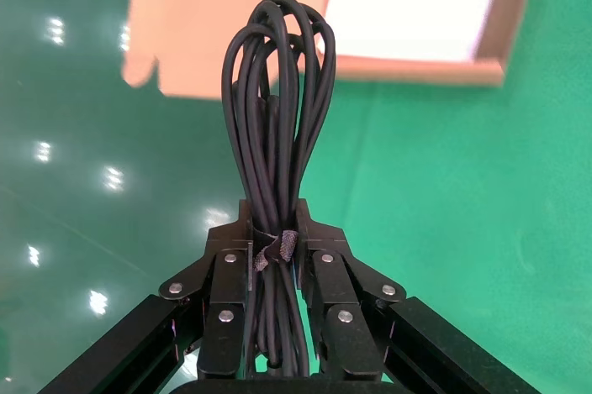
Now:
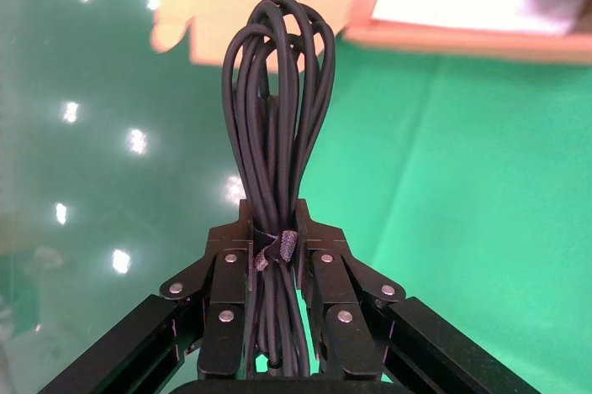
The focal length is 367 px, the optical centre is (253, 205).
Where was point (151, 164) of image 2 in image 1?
[128, 201]
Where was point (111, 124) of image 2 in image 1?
[83, 163]
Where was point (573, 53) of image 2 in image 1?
[477, 77]
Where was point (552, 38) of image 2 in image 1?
[459, 65]
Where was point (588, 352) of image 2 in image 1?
[526, 335]
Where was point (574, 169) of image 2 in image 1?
[493, 172]
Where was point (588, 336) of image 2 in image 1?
[524, 320]
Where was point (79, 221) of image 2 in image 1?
[53, 262]
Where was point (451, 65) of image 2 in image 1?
[384, 91]
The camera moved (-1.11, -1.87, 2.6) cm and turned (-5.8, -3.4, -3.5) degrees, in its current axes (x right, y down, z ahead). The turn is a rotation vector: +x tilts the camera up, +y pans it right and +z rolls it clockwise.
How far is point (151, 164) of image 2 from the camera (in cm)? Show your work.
Same point in image 1: (128, 201)
Lens distortion: small
Corrected for the turn = (128, 201) rotated by (5.8, 3.4, 3.5) degrees = (153, 157)
Disparity in y = 157 − 164 = -7 px, too small to triangulate
Depth ≈ 53.9 cm
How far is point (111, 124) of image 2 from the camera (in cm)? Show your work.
Same point in image 1: (83, 163)
Lens distortion: small
Corrected for the turn = (83, 163) rotated by (5.8, 3.4, 3.5) degrees = (110, 117)
Disparity in y = 117 − 124 = -7 px, too small to triangulate
Depth ≈ 58.3 cm
